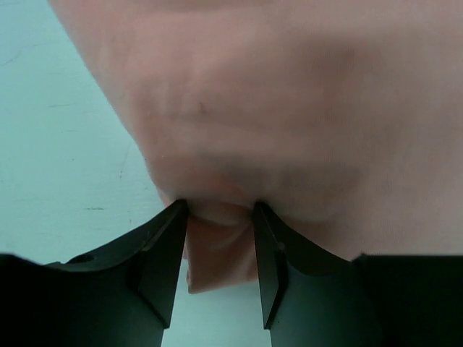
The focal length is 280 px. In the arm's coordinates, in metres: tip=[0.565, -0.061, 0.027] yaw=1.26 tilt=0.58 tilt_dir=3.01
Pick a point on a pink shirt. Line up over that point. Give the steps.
Pink shirt: at (304, 109)
Spot straight below the gripper: (220, 208)
Offset right in the image ≈ 0.039 m
Offset up in the image ≈ 0.051 m
Image right, in the arm's axes = (cos(yaw), sin(yaw)) = (cos(1.26), sin(1.26)) = (0.306, 0.952)
Image up, in the arm's axes = (-sin(yaw), cos(yaw)) = (-0.952, 0.306)
Move = offset right × image right + offset up × image up = 0.039 × (0.306, 0.952) + 0.051 × (-0.952, 0.306) = (-0.037, 0.053) m
Goal = tip + move = (0.565, -0.061) + (-0.037, 0.053) = (0.528, -0.008) m
Distance to move = √((-0.037)² + 0.053²) = 0.065 m
Lined up before the move (within 0.02 m)? 0.065 ≥ 0.02, so no
